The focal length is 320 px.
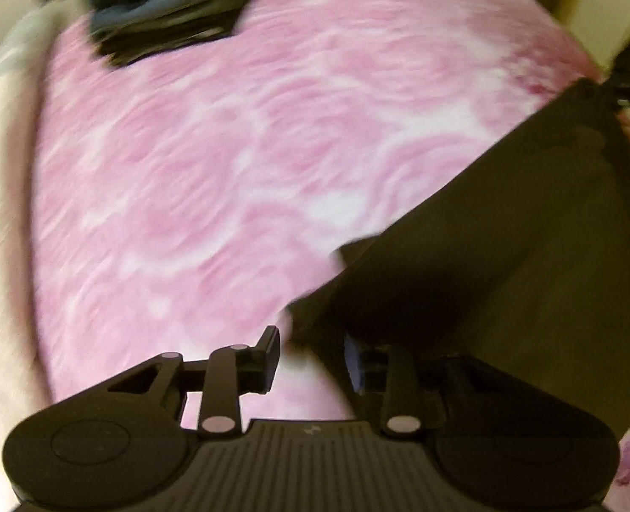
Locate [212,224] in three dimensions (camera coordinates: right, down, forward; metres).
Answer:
(-0.080, -0.025, 0.236)

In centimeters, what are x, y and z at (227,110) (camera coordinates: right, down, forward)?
(-7.8, -13.0, 25.3)

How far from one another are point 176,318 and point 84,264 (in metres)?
0.141

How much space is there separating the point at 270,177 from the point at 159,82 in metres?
0.201

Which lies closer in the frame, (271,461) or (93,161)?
(271,461)

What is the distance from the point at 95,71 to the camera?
0.322 meters

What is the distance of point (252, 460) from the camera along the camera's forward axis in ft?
0.158

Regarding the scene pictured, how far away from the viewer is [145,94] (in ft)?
0.934

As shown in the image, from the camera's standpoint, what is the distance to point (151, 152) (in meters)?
0.266

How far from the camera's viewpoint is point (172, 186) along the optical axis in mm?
252

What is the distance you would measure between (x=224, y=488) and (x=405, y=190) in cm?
20.3

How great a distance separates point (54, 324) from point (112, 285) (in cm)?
12.4

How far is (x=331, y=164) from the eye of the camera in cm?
22.4

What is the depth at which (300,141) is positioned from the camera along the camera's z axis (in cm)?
23.2

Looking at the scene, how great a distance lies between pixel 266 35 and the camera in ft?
0.865

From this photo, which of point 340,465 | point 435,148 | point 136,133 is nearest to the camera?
point 340,465

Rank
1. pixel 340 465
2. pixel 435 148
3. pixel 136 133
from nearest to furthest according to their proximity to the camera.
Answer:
pixel 340 465 < pixel 435 148 < pixel 136 133

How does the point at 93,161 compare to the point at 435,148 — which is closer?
the point at 435,148

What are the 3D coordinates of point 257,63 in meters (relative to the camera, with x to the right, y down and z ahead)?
(-0.055, -0.182, 0.257)

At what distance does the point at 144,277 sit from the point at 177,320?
52mm

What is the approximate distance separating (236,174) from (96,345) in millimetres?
214

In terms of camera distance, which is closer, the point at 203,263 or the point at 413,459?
the point at 413,459

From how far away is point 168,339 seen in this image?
230 mm
